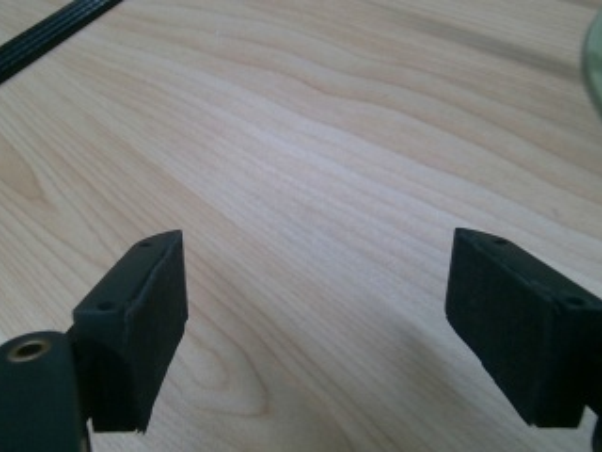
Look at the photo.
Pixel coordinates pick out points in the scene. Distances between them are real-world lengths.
The distance from point (177,313) to point (360,176) is 86 mm.
Point (74,258) lies at roughly 139 mm from the camera.
From the lens, point (360,176) is about 149 mm away.
The scene depth at point (277,334) is 121 mm.
Point (580,112) is at a depth of 156 mm.
Comparing how far point (488,185) and point (177,313) are from the camera, the nearer is point (177,313).
Taking depth into account, point (74,258) and point (407,277) are 113 mm apart.
The distance from the camera to point (407,277) is 127 mm.
